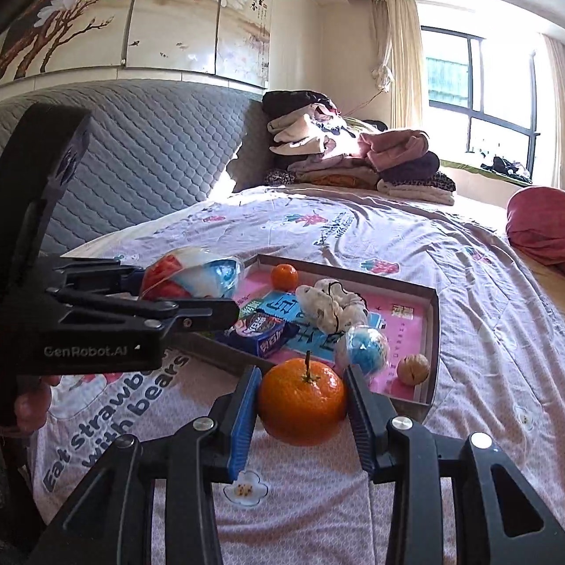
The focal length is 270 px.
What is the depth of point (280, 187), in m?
1.159
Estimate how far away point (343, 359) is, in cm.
22.0
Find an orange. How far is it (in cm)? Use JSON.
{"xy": [302, 398], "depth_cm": 9.6}
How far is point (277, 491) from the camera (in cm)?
16.1
